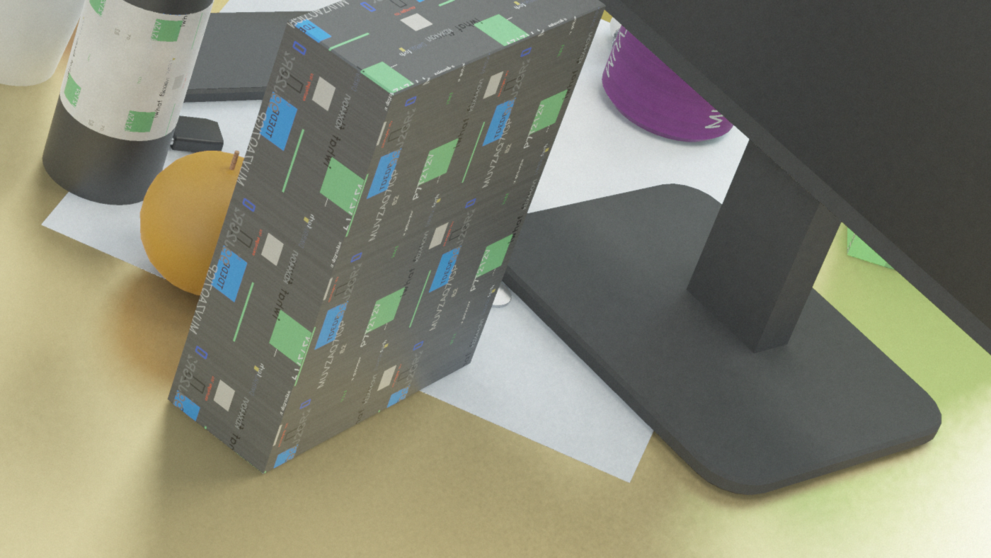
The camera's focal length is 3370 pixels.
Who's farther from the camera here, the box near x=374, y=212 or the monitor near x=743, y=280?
The monitor, it's more distant.

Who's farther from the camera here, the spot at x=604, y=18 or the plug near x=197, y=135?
The spot at x=604, y=18, it's more distant.

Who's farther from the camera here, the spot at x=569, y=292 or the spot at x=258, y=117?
The spot at x=569, y=292, it's more distant.

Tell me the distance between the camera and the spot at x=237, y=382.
Close to 1.54 meters.

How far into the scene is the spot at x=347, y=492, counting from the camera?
I'd say 1.56 meters.

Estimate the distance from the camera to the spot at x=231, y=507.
1.52 meters from the camera.

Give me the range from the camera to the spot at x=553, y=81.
It's roughly 1.55 meters from the lens.

